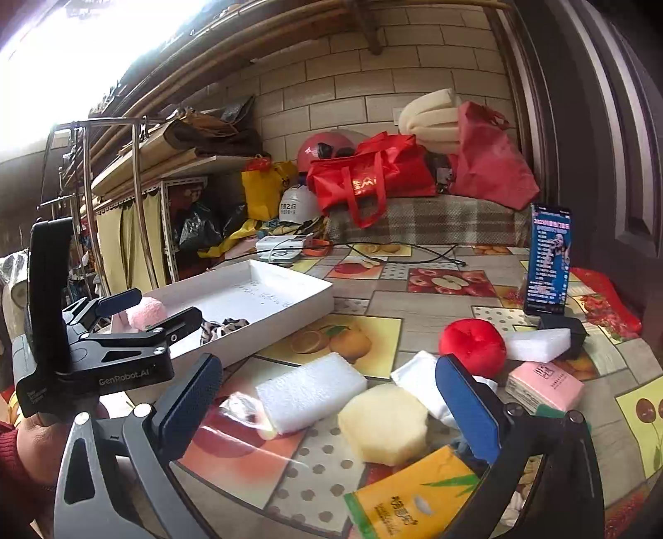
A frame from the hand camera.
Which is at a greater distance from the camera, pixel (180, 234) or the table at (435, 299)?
Pixel (180, 234), it's more distant.
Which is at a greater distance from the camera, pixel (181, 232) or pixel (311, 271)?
Pixel (181, 232), it's more distant.
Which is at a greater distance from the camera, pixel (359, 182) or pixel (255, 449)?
Pixel (359, 182), it's more distant.
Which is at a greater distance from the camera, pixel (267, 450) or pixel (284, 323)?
Pixel (284, 323), it's more distant.
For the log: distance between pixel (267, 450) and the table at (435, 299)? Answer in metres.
Around 0.317m.
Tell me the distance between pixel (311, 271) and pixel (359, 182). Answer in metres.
About 0.372m.
